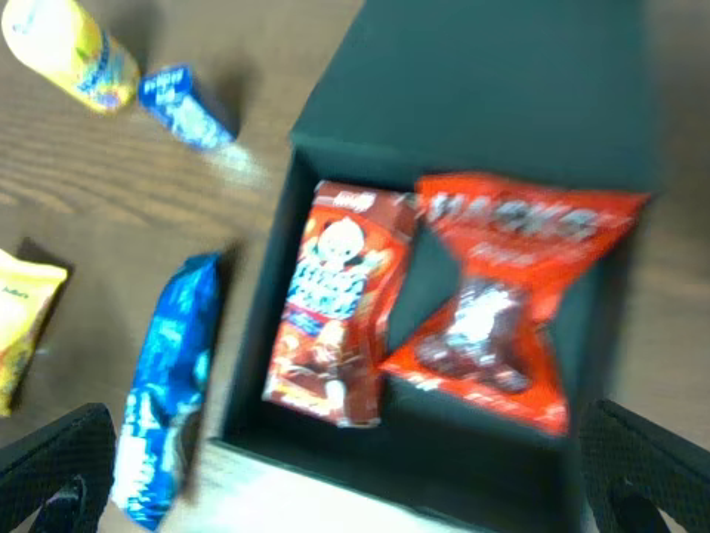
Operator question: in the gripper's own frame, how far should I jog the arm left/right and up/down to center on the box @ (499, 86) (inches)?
right 4.1 in; up 1.8 in
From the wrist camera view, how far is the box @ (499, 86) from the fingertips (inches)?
roughly 11.3 in
